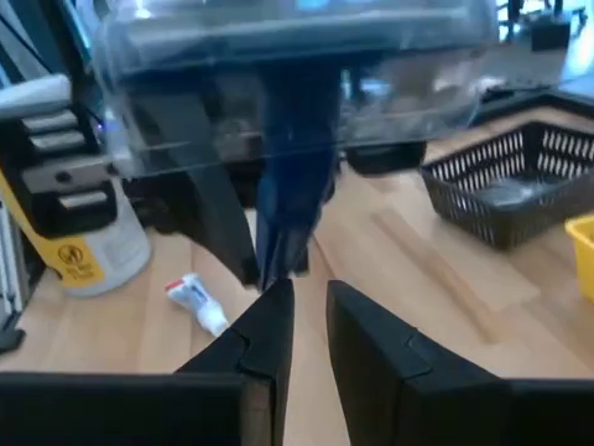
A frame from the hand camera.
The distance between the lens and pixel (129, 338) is 354 mm.
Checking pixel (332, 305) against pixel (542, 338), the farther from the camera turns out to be pixel (542, 338).
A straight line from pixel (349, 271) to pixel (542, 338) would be 155 mm long.
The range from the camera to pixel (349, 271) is 370 mm.
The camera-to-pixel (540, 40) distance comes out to 3621 mm.
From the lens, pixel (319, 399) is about 266 mm away.
